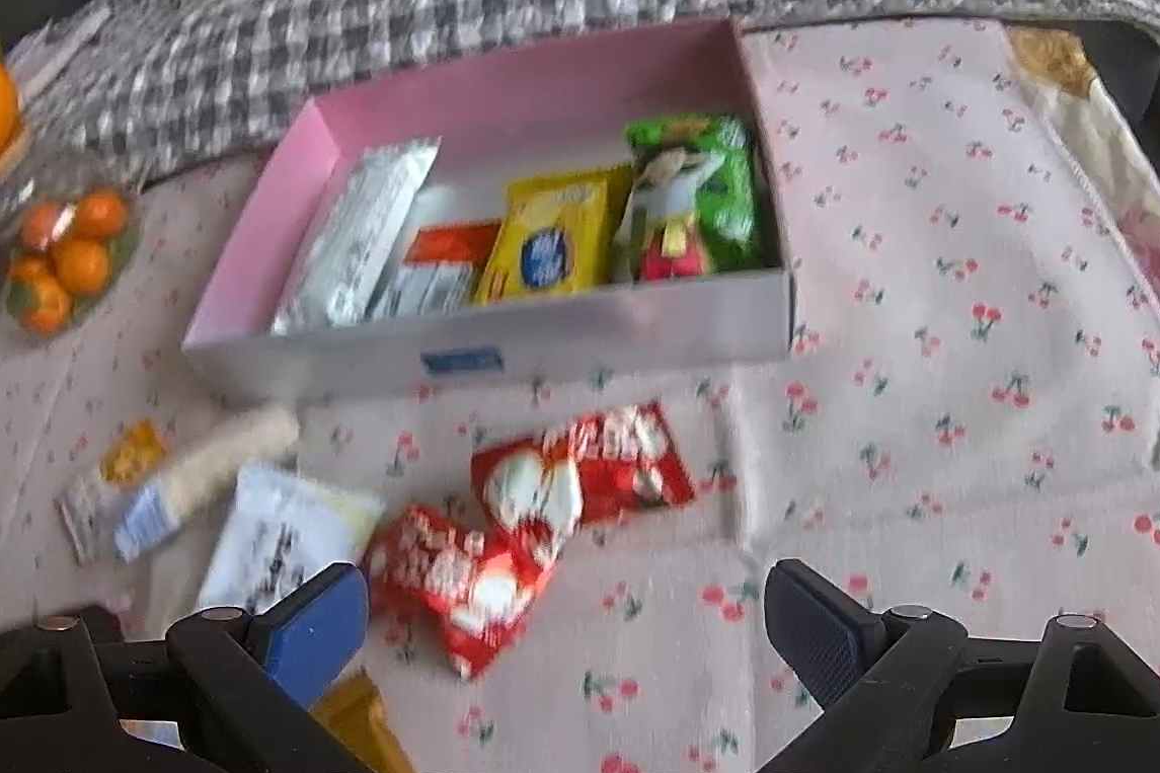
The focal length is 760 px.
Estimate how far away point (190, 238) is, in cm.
44.2
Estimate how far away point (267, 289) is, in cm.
35.5
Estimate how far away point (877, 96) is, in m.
0.350
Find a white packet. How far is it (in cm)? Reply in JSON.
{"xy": [338, 269], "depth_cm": 32.2}
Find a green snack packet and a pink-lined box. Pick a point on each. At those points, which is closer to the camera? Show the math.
Green snack packet: at (693, 210), depth ≈ 26.5 cm
Pink-lined box: at (552, 104), depth ≈ 40.0 cm
Compare the depths: 26.5 < 40.0
Closer: green snack packet
